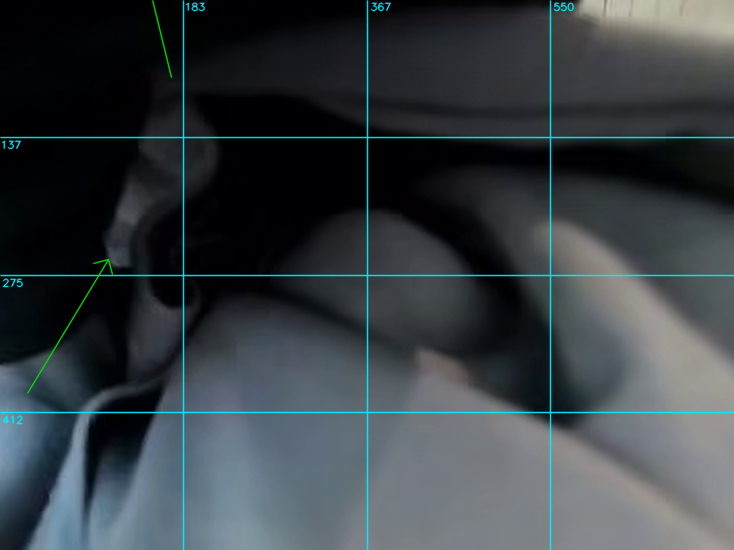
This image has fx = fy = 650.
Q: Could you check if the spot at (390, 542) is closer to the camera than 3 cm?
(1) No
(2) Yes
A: 1
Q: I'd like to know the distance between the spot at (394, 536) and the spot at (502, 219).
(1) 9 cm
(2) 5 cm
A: 2
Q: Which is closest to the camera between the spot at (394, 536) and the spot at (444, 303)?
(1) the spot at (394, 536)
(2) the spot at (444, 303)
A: 1
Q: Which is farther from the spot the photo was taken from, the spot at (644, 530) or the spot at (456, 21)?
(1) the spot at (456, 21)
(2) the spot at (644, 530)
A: 1
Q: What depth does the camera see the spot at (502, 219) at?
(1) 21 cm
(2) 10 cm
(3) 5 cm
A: 2
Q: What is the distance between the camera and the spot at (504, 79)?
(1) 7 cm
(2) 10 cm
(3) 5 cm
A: 2
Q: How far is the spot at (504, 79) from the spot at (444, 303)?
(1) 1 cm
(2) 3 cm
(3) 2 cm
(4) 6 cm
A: 2
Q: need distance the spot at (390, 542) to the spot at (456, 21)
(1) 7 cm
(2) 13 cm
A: 1
